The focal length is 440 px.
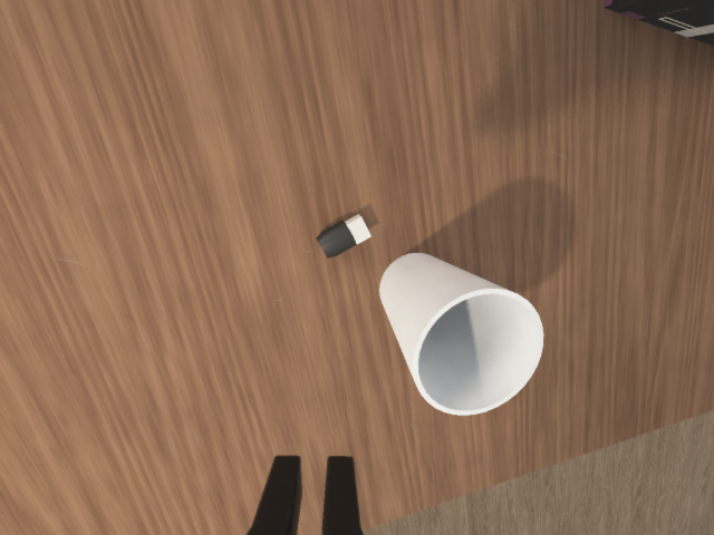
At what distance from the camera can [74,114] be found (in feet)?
0.856

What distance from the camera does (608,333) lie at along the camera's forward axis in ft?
1.351

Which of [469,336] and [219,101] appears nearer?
[219,101]

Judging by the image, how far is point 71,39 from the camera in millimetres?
249

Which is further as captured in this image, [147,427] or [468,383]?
[147,427]

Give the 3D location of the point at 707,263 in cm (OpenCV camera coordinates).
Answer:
(32.7, -0.4, 41.2)

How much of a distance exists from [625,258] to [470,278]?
212mm

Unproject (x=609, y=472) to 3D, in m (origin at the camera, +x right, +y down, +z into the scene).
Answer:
(0.960, 0.777, 1.682)

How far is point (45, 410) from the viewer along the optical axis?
313 mm

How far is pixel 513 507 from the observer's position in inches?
63.85

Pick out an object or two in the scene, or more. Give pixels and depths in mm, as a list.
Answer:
- cup (465, 338): 314 mm
- plug (343, 236): 305 mm

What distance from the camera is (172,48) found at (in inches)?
10.30

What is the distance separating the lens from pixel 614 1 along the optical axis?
11.93 inches

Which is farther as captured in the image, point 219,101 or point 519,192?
point 519,192

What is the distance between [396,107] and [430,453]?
0.302 metres

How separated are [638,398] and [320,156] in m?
0.402

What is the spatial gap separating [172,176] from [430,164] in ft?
0.577

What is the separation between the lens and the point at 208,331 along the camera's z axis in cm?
32.2
